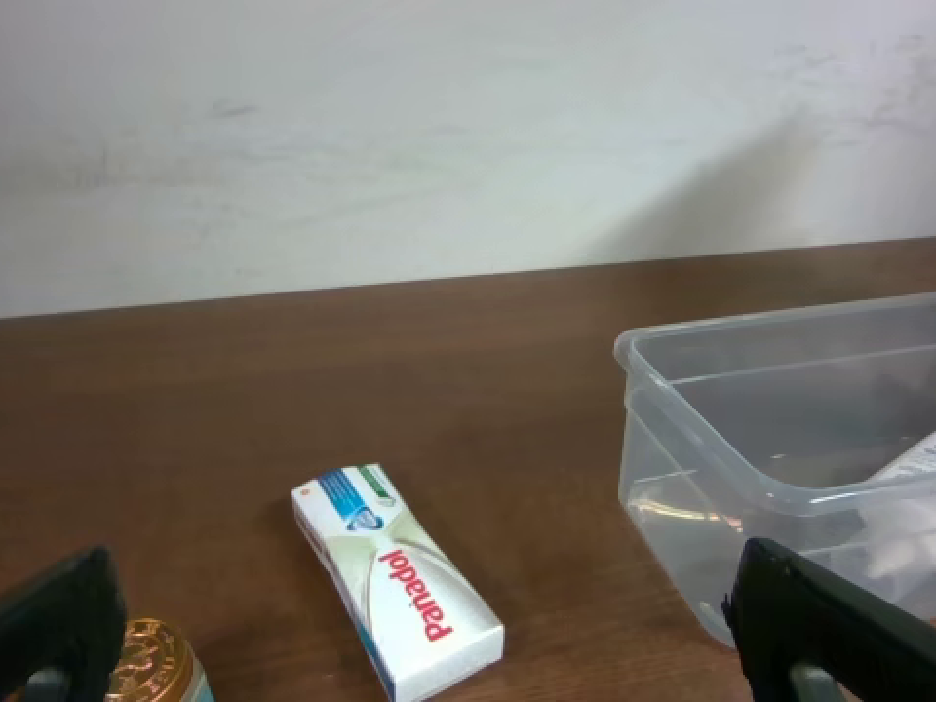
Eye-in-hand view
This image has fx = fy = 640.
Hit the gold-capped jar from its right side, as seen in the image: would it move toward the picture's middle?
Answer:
no
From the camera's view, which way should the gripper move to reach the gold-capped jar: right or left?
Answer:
left
